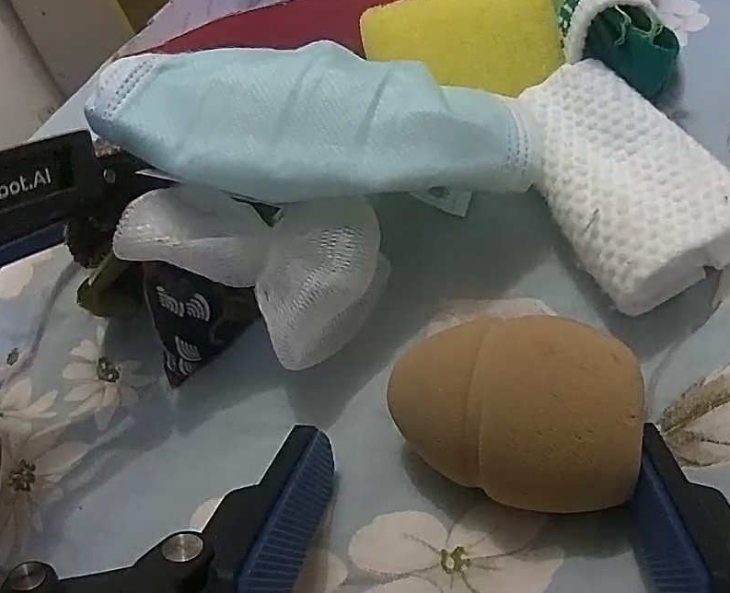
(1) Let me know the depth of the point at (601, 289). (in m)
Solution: 0.14 metres
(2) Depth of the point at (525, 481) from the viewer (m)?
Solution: 0.10 metres
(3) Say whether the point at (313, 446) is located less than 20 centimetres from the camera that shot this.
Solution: yes
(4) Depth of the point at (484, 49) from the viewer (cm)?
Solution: 17 centimetres
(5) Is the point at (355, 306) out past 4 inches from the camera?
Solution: yes
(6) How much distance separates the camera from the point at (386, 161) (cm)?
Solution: 14 centimetres
